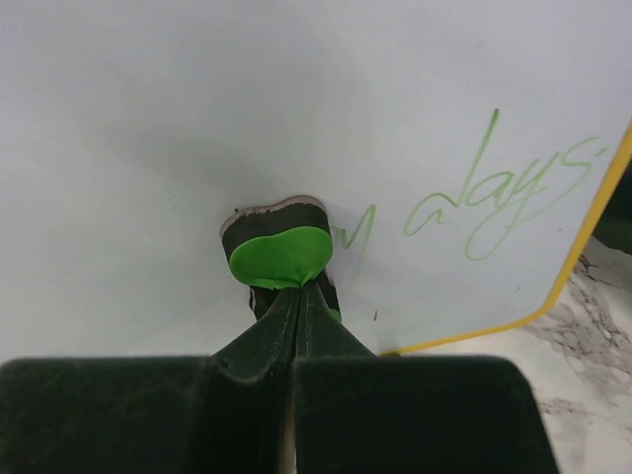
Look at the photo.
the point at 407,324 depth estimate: 22.0 cm
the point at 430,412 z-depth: 3.1 cm
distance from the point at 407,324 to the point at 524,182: 10.5 cm
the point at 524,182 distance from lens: 14.8 cm
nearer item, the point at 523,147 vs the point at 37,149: the point at 37,149
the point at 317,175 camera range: 13.3 cm
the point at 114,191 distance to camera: 12.7 cm
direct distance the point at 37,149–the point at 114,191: 2.4 cm
